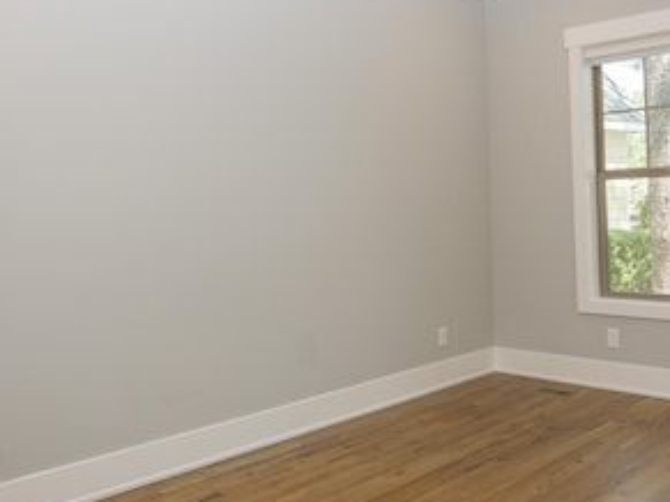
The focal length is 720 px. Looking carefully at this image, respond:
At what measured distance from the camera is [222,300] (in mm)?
3896

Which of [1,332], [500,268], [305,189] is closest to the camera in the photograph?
[1,332]

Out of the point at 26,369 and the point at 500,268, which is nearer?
the point at 26,369

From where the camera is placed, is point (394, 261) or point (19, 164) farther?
point (394, 261)

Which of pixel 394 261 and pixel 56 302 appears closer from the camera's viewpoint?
pixel 56 302

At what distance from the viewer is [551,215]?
4.91m

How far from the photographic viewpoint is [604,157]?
476cm

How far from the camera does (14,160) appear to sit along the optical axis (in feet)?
10.7

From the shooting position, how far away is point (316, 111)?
4245mm

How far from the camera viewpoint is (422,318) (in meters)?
4.85

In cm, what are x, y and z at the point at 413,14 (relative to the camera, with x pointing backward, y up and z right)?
(-472, 159, 53)

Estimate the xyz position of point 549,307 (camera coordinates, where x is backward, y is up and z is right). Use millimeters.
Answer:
(-4985, -398, 1513)

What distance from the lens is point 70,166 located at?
3.41 m

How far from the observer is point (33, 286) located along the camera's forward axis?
3.34 meters

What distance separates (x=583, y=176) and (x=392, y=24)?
1637 millimetres

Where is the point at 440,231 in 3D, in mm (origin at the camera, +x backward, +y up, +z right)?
(-4938, 139, 738)

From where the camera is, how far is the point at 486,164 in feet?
17.2

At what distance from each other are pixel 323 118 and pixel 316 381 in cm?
151

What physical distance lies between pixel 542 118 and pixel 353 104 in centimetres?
143

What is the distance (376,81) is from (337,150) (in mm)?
559

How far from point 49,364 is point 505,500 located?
6.64 feet

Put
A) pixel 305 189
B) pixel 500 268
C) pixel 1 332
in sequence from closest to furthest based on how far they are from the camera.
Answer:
pixel 1 332 → pixel 305 189 → pixel 500 268

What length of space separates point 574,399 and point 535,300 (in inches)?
32.6
